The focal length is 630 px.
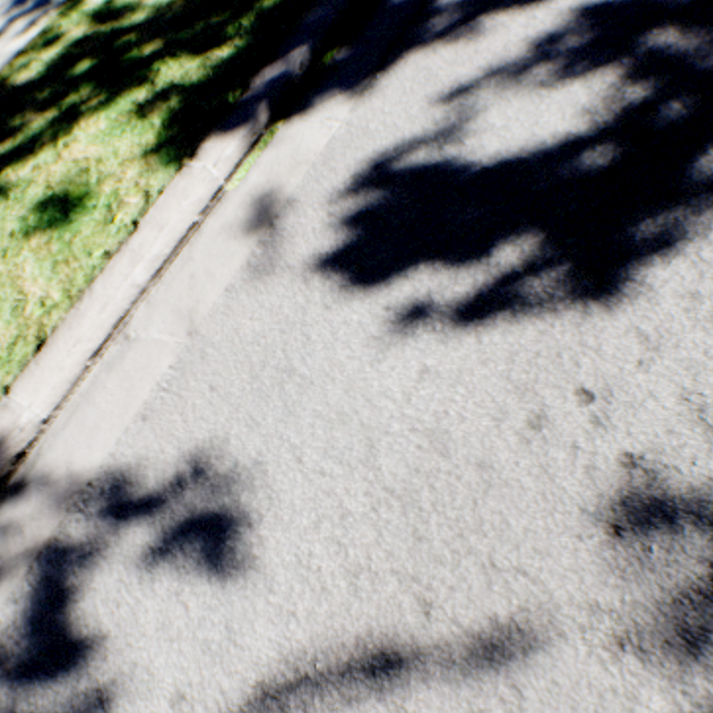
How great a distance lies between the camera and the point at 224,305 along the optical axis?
2547 millimetres

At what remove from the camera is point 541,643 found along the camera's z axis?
5.26ft

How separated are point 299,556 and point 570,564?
767 mm

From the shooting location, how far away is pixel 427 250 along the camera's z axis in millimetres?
2461

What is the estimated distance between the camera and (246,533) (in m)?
1.95

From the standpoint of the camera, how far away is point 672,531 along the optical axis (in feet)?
5.59

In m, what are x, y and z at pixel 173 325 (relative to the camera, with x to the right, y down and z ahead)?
(-0.76, -0.12, 2.55)

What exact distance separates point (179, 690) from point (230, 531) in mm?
496

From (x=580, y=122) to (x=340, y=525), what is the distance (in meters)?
1.83

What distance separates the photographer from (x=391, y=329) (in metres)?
2.29

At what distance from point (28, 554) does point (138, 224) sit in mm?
1475

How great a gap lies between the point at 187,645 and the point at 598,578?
3.88ft

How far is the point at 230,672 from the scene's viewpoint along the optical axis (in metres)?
1.71

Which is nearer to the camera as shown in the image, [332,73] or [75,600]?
[75,600]

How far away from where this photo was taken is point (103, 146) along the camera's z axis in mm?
3197

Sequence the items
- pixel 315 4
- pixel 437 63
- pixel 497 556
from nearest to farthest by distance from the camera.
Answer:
pixel 497 556, pixel 437 63, pixel 315 4

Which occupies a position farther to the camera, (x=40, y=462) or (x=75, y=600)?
(x=40, y=462)

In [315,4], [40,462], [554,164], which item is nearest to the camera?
[40,462]

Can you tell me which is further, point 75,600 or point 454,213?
point 454,213

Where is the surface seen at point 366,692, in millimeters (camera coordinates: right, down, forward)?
(24, 906, 1611)

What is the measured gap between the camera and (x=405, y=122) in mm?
2912

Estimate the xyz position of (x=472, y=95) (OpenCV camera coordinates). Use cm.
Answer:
(48, -110, 290)

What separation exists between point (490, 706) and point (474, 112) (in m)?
2.29
